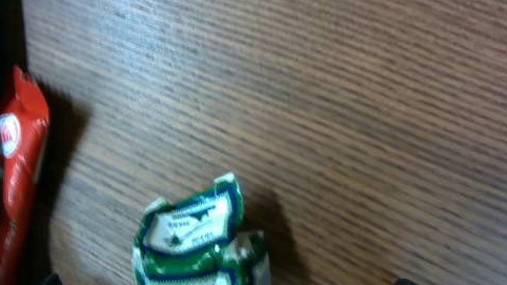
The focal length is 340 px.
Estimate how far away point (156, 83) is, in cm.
11.5
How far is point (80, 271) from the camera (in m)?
0.12
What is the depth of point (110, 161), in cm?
12.0
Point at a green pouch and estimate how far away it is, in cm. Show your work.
Location: (201, 264)
Endpoints: (137, 284), (268, 264)
Apparent size = √((268 − 137)² + (284 − 264)²) = 133 px
Real size ≈ 3.3 cm
Depth = focal length × real size ÷ apparent size = 340 × 3.3 ÷ 133 = 8.4 cm
